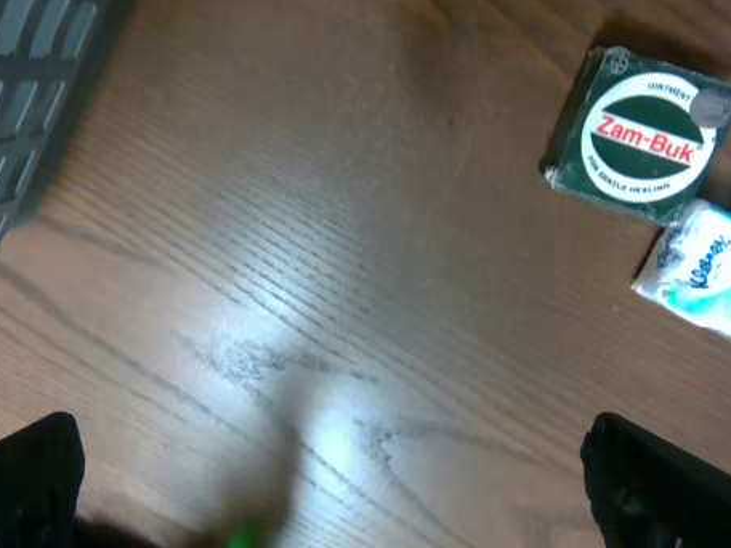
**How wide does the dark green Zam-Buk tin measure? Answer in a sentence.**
The real width of the dark green Zam-Buk tin is roughly 0.065 m.

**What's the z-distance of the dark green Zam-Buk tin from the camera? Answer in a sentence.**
The dark green Zam-Buk tin has a depth from the camera of 0.226 m.

